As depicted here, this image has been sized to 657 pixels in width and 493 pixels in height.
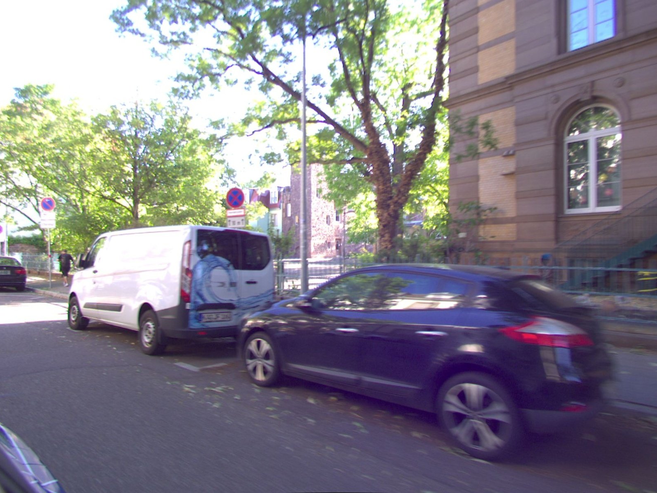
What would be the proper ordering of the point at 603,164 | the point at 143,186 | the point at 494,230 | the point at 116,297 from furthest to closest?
the point at 143,186 > the point at 494,230 > the point at 603,164 > the point at 116,297

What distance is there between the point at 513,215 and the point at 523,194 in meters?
0.78

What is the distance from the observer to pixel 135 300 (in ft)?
21.7

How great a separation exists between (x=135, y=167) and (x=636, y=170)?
19.6m

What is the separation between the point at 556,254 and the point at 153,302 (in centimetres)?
1072

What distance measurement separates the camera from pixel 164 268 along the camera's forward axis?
6.12 m

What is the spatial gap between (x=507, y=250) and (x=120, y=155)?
17807mm

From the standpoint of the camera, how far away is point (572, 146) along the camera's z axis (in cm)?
1223

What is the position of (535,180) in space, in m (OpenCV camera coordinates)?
(6.28, -1.96, 12.21)

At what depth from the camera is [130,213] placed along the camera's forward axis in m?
19.6

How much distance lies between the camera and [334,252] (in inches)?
2103

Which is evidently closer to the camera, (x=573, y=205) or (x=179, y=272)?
(x=179, y=272)

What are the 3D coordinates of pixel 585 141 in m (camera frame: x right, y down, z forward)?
(7.71, -3.05, 12.04)

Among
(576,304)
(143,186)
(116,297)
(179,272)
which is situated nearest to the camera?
(576,304)

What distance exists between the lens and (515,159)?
42.4 ft

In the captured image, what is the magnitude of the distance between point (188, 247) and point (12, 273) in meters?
14.7

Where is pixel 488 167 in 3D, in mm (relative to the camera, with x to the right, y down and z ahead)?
(5406, -2581, 13672)

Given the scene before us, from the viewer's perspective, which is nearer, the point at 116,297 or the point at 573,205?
the point at 116,297

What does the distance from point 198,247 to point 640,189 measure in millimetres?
10774

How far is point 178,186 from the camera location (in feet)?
66.1

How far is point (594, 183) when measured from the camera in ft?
37.5

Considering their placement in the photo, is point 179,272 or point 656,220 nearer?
point 179,272

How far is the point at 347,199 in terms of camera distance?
30.5 metres
